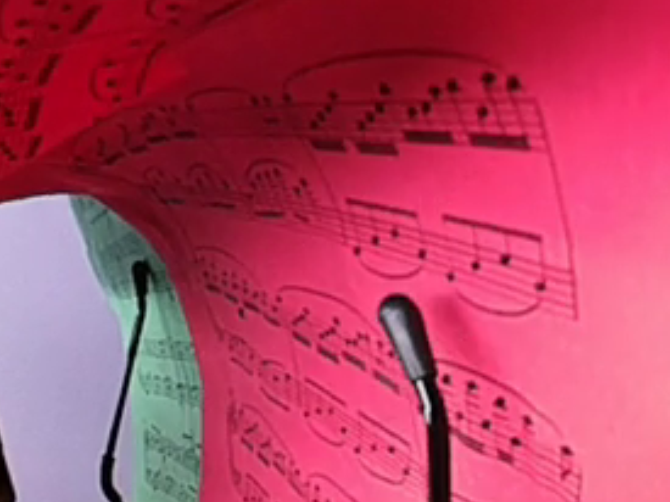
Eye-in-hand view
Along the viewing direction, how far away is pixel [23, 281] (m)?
0.721 meters

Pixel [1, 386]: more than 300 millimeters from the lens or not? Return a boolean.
true

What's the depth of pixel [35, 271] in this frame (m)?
0.727 meters

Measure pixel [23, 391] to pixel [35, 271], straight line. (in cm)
10.9 centimeters

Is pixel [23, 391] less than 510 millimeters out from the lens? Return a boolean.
false

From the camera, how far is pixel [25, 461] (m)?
0.708 meters

